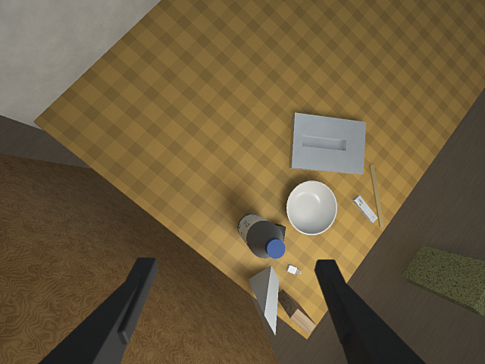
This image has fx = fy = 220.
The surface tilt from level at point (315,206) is 2 degrees.
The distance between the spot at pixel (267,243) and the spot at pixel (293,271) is 23.9 cm.
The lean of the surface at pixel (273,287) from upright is 24 degrees.
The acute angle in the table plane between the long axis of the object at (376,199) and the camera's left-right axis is 80 degrees.
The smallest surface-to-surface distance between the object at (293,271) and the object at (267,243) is 9.8 cm.
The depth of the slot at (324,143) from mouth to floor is 1.0 cm.
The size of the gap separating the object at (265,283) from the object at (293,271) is 2.6 cm.
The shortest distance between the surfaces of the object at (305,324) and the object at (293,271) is 4.4 cm.
